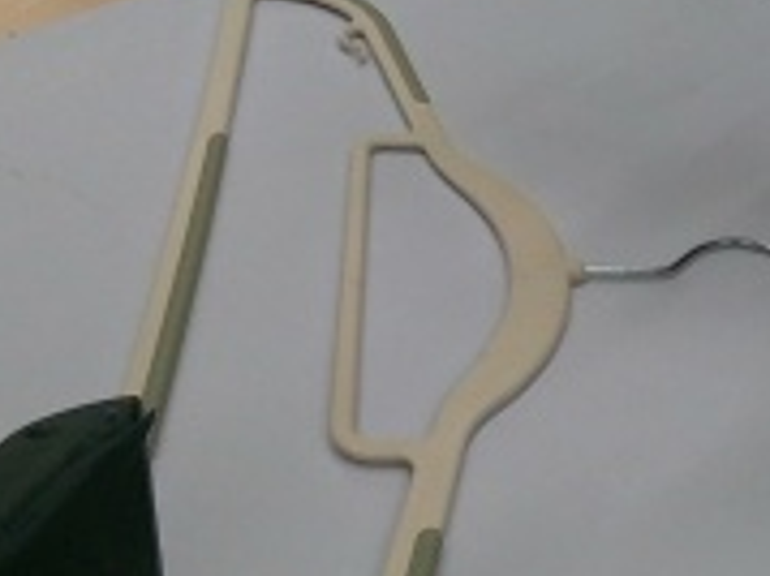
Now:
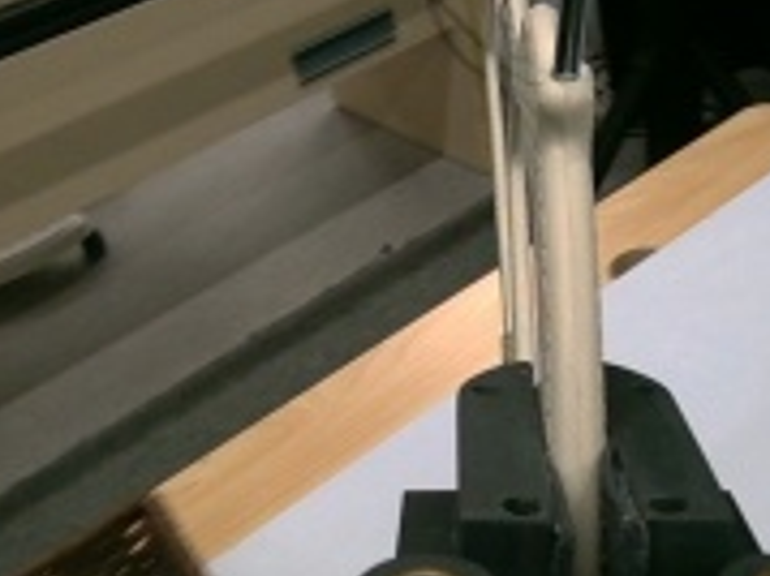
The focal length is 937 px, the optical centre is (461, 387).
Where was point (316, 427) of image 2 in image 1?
out of view
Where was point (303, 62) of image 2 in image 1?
out of view
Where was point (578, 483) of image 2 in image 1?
moved
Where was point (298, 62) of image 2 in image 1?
out of view
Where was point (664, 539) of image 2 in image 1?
on the gripper
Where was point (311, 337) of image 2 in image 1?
out of view
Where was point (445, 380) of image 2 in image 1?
out of view
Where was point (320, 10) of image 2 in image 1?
out of view
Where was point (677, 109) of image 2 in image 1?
out of view
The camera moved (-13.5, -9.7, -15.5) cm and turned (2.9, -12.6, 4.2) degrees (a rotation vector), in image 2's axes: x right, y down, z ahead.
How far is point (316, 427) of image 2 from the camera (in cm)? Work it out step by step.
Match in image 1: out of view, so can't triangulate
Depth by eye ~ 59.5 cm
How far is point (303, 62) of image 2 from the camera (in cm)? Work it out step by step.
Match in image 1: out of view, so can't triangulate
Depth by eye ~ 155.9 cm
